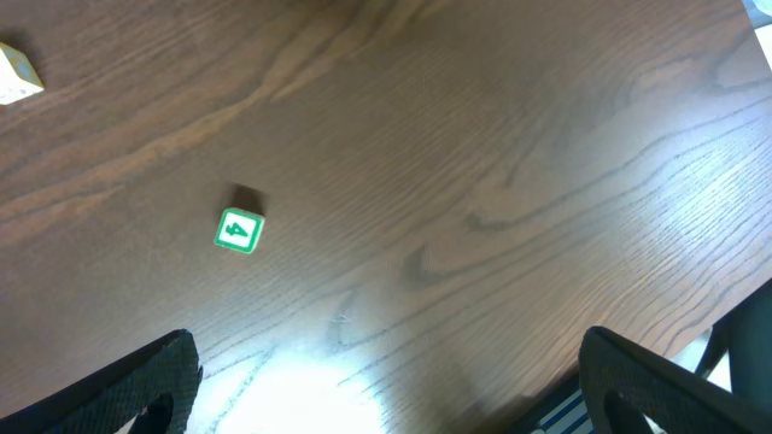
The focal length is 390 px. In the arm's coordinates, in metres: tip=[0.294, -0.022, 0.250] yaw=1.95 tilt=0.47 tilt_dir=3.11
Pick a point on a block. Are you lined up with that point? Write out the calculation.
Block: pixel (239, 229)
Spot straight below the gripper: (326, 254)
Gap right in the image: about -0.069 m
Gap up in the image: about 0.023 m
Image right, in the arm's axes = (cos(yaw), sin(yaw)) = (cos(1.95), sin(1.95)) = (-0.370, 0.929)
Image up, in the arm's axes = (-sin(yaw), cos(yaw)) = (-0.929, -0.370)
Move = gap right * image right + gap up * image up = -0.069 * (-0.370, 0.929) + 0.023 * (-0.929, -0.370) = (0.004, -0.073) m
Goal = tip + move = (0.294, -0.022) + (0.004, -0.073) = (0.298, -0.095) m
Distance to move = sqrt(0.004^2 + (-0.073)^2) = 0.073 m
Lined up (within 0.02 m)? 0.073 >= 0.02, so no
